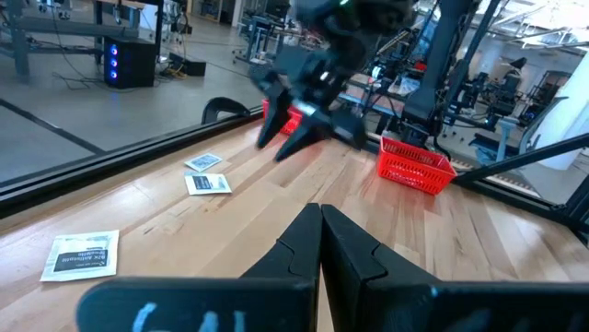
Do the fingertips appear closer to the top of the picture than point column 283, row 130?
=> No
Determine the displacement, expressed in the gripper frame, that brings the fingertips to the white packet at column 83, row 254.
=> Left 20.5 centimetres / down 11.0 centimetres / forward 12.8 centimetres
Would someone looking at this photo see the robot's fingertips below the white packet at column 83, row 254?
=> No
